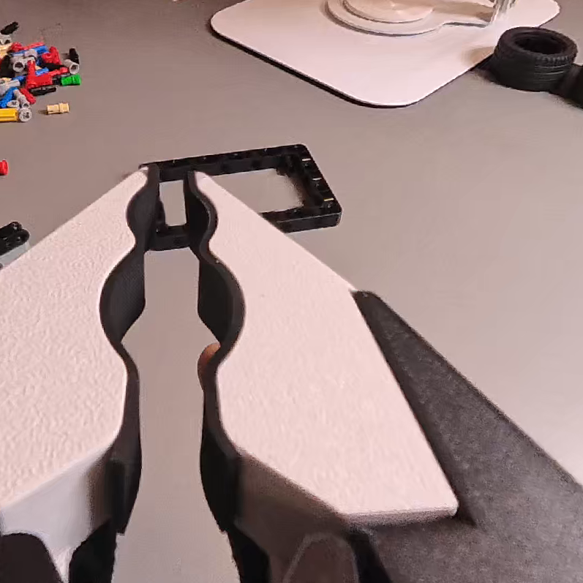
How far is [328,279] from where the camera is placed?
101 mm

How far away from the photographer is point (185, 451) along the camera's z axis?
7.88 inches

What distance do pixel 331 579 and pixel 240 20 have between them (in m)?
0.413

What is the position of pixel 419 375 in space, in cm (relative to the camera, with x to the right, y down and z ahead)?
(1.6, 1.1, 8.6)

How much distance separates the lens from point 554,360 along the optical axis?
0.246 meters

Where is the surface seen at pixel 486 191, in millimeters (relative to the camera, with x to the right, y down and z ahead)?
(92, -52, 310)

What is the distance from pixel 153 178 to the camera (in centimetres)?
12.9

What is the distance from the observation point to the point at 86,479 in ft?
0.220

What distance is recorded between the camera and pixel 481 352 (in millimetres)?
244

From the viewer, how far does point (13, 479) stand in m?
0.064

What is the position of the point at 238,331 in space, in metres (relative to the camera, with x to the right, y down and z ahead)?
(-0.009, 0.006, 0.089)

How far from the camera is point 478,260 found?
0.908 ft

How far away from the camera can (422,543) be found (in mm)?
68
